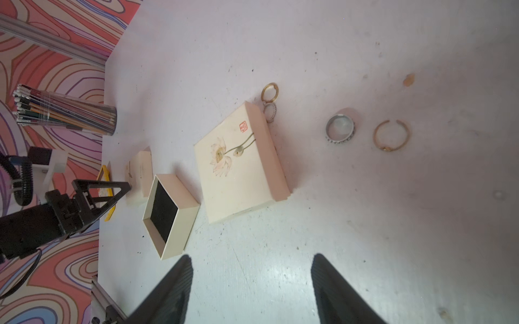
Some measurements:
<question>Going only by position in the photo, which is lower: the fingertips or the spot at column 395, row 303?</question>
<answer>the spot at column 395, row 303</answer>
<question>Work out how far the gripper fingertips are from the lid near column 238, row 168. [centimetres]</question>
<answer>9</answer>
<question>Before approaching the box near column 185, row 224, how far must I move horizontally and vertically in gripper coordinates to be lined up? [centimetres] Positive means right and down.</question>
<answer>(-10, 10)</answer>
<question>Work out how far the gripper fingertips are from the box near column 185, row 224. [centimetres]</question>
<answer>19</answer>
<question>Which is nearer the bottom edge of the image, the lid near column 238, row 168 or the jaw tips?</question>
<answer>the jaw tips</answer>
